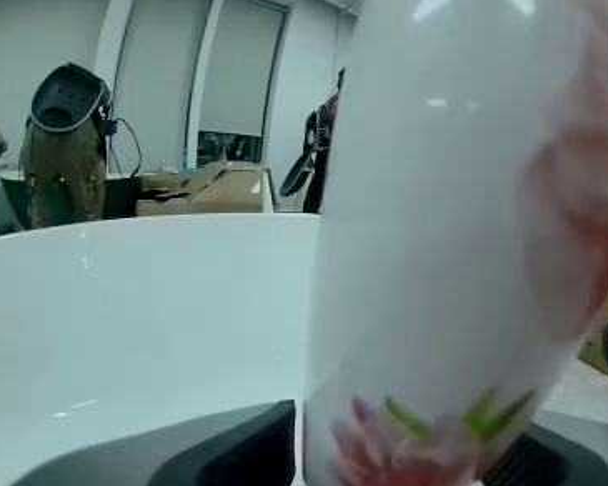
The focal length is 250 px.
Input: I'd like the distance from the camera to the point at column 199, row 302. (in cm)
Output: 70.2 cm.
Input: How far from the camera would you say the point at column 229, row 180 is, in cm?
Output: 167.3 cm.
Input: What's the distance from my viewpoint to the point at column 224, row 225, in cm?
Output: 72.8 cm.
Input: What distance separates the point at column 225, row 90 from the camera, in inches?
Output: 113.7 in.
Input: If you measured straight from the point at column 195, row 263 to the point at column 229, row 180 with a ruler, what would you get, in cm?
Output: 108.9 cm.
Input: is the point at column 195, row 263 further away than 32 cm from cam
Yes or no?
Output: Yes.
